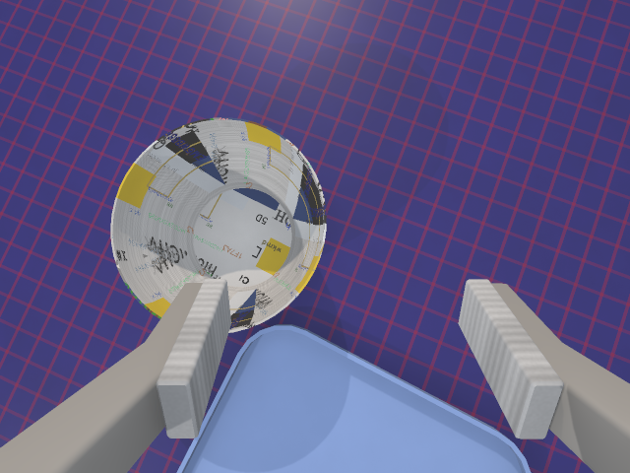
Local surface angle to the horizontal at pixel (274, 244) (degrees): 0
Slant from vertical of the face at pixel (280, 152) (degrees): 18
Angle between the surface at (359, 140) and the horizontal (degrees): 0
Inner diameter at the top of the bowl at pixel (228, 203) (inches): 5.6
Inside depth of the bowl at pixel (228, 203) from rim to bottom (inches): 2.8
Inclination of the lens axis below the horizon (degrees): 81
